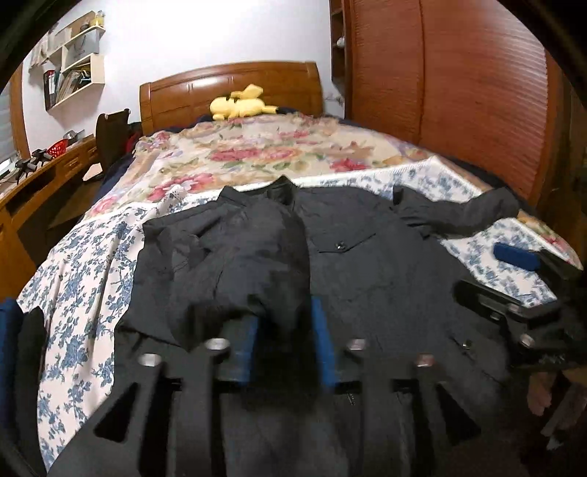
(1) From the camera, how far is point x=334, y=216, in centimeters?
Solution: 42.3cm, roughly.
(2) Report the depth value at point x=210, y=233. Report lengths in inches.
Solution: Close to 15.1in.
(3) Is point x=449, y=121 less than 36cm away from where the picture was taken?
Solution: No
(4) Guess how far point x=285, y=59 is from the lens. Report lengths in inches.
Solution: Approximately 52.5in.
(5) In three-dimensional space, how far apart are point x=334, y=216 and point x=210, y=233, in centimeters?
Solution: Estimated: 22.9cm.
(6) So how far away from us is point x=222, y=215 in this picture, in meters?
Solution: It's roughly 0.413m from the lens.
